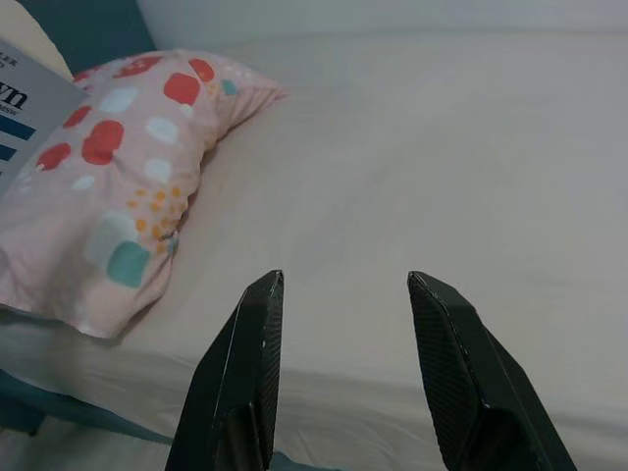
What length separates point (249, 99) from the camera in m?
0.742

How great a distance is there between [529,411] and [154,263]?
0.475 meters

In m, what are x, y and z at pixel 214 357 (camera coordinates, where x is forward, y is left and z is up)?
(0.077, 0.019, -0.024)

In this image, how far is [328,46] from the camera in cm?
91.5

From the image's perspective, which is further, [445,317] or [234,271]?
[234,271]

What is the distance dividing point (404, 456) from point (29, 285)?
449 millimetres

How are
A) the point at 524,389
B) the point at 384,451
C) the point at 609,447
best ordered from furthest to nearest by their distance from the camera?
the point at 384,451
the point at 609,447
the point at 524,389

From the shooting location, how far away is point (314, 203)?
1.812ft

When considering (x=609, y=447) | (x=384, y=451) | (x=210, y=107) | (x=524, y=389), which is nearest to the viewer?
(x=524, y=389)

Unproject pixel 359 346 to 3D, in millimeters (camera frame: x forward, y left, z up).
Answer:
(400, -46, -115)

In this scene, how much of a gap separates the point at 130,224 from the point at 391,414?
0.355 meters

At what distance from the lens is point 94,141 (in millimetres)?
524

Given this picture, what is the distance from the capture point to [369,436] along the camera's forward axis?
418 millimetres

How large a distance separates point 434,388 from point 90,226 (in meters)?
0.463

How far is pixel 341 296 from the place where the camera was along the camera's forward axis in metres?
0.439

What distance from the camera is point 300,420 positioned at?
1.426 ft

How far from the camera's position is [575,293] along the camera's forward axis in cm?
40.5

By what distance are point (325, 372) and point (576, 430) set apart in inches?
8.54

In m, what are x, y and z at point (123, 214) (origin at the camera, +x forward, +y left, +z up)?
(0.472, 0.227, 0.021)

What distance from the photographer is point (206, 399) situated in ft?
0.226

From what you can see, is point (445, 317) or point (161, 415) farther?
point (161, 415)

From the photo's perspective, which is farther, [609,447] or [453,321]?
[609,447]

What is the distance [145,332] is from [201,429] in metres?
0.440
